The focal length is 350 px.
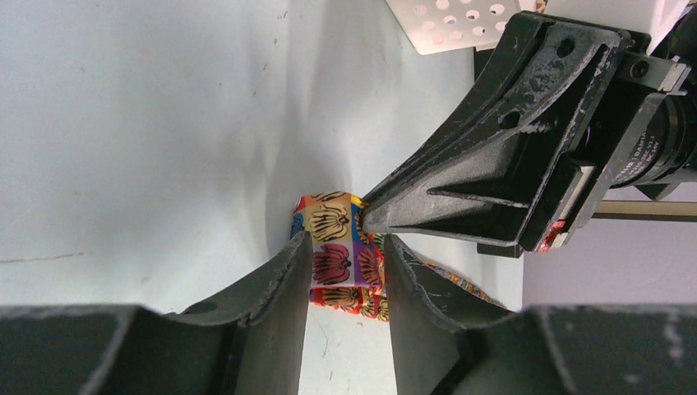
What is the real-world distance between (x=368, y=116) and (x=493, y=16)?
4.09 inches

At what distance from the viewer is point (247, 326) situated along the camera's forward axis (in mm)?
58

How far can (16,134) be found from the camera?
0.098 m

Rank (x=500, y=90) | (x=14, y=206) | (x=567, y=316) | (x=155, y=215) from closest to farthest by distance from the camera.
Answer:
(x=567, y=316)
(x=14, y=206)
(x=155, y=215)
(x=500, y=90)

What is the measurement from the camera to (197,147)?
0.463ft

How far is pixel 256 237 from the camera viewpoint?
6.55 inches

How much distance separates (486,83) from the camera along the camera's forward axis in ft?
0.539

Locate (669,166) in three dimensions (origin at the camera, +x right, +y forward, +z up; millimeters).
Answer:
(159, 175, 16)

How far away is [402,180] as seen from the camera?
0.164 m

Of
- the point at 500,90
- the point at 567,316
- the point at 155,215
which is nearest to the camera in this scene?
the point at 567,316

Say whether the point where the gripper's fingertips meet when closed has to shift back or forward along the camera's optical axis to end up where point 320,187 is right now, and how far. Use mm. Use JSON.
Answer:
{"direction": "forward", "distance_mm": 52}

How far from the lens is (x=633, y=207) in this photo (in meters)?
0.565

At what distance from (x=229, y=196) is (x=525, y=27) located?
0.490ft

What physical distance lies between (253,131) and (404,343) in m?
0.115

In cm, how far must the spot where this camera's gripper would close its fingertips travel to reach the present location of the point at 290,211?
4.6

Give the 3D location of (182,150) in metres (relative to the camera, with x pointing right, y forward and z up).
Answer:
(-0.065, 0.136, 0.019)

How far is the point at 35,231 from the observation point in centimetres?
10.2

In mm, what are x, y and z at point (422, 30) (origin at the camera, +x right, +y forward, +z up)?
(53, 260, 124)

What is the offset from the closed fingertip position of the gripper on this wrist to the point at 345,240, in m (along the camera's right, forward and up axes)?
(0.000, 0.009, -0.001)

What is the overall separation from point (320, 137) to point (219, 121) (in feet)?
0.209

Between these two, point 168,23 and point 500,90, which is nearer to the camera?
point 168,23

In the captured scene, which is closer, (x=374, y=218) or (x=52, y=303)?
(x=52, y=303)

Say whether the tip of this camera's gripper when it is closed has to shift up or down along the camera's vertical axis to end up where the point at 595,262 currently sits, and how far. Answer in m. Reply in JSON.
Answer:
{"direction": "down", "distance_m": 0.103}

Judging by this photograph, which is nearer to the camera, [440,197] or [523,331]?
[523,331]

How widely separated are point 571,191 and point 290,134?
135 millimetres

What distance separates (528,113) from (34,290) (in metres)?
0.180

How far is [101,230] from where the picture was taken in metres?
0.115
